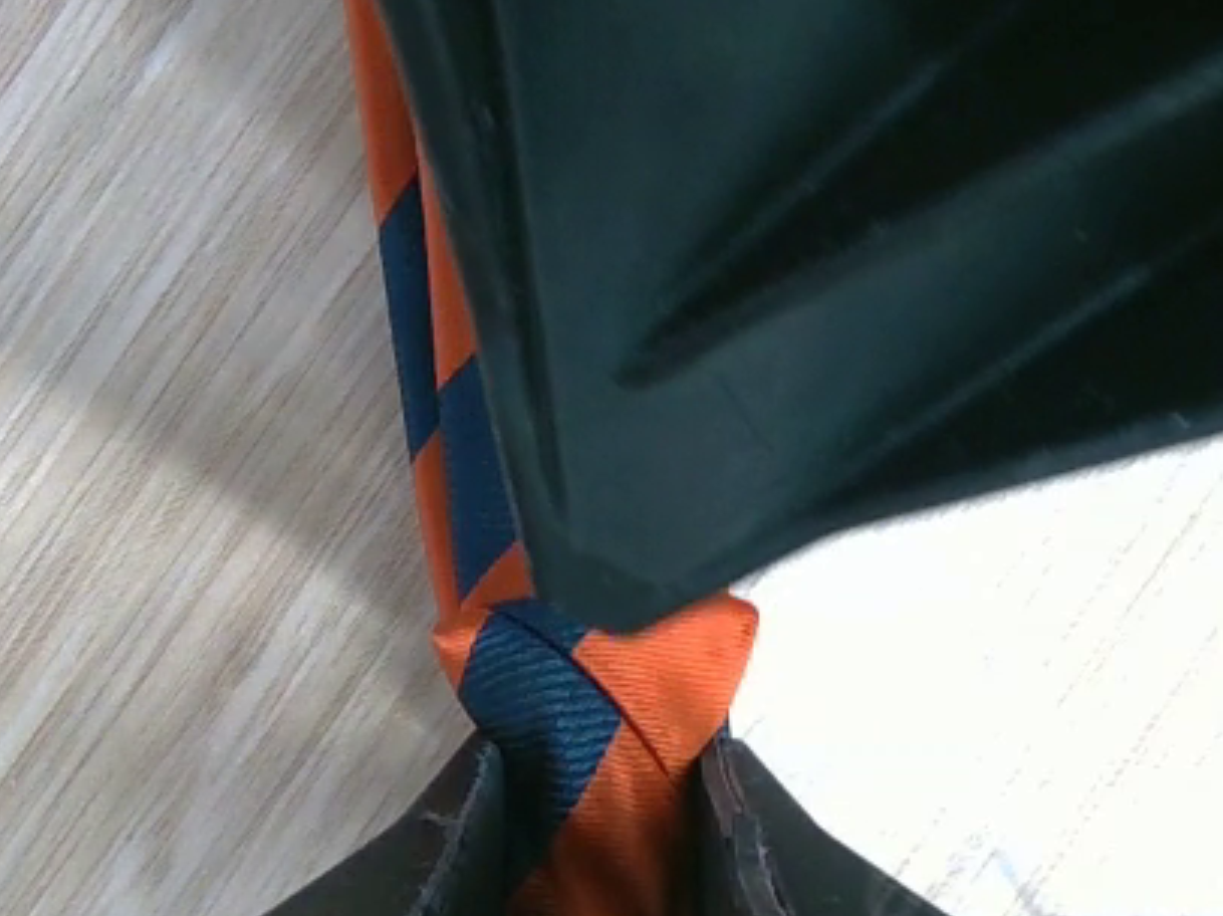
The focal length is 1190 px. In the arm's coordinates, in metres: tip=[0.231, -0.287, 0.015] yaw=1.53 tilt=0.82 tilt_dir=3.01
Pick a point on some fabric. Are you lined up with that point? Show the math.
Fabric: at (603, 721)
Where the gripper would land if it went straight down: (608, 751)
Error right in the picture ≈ -0.002 m
Error up in the picture ≈ 0.006 m
Picture right, in the arm's axes = (cos(yaw), sin(yaw)) = (cos(1.53), sin(1.53)) = (0.041, 0.999)
Picture up, in the arm's axes = (-sin(yaw), cos(yaw)) = (-0.999, 0.041)
Move = error right × picture right + error up × picture up = -0.002 × (0.041, 0.999) + 0.006 × (-0.999, 0.041) = (-0.006, -0.002) m
New position = tip + move = (0.231, -0.287) + (-0.006, -0.002) = (0.225, -0.289) m
Length of the move = √((-0.006)² + (-0.002)²) = 0.006 m
Lined up (within 0.02 m)? 0.006 < 0.02, so yes
